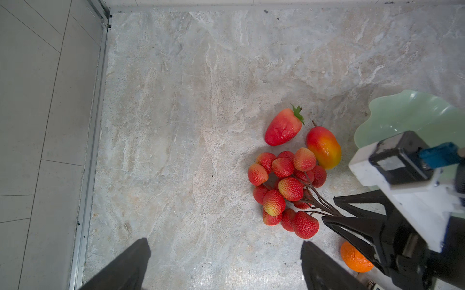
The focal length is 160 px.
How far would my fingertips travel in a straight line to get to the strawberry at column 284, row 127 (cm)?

25.8 cm

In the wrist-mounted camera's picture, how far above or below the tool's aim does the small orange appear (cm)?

21.0 cm down

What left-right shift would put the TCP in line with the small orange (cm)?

22.6 cm right

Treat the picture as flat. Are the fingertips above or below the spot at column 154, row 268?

above

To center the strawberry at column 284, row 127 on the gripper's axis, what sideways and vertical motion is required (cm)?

10.8 cm right, 2.2 cm down

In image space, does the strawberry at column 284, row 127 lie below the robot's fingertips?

no

